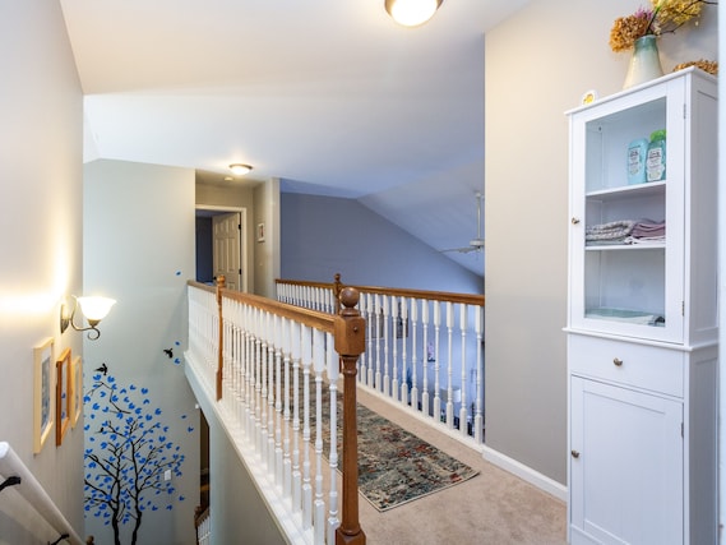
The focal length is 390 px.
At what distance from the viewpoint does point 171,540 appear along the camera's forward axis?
203 inches

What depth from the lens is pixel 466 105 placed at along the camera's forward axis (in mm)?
3276

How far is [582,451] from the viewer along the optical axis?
157 centimetres

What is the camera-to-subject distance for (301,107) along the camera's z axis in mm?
3237

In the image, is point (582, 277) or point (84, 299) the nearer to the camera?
point (582, 277)

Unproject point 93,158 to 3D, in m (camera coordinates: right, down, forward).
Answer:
(-3.14, -1.32, 4.47)

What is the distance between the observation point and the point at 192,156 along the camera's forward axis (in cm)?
446

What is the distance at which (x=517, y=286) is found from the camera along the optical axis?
6.99 ft

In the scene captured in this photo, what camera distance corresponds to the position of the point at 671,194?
131 cm

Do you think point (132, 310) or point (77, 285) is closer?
point (77, 285)

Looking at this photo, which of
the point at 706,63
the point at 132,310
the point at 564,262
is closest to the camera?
the point at 706,63

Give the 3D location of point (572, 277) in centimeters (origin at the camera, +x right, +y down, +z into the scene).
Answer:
(84, 2, 162)

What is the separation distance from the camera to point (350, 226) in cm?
690

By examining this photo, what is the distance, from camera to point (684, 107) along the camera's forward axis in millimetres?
1280

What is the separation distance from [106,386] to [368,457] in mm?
3914

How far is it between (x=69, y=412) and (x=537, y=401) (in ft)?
8.30

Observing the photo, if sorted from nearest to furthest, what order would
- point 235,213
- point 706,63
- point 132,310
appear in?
point 706,63 → point 132,310 → point 235,213

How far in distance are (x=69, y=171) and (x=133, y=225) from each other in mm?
2655

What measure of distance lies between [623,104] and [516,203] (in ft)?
2.40

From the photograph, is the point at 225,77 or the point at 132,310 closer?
the point at 225,77

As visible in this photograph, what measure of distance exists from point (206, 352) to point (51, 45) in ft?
9.08

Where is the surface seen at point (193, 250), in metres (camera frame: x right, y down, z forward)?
(-2.25, -0.29, 5.13)

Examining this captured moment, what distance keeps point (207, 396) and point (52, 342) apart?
1.88 metres
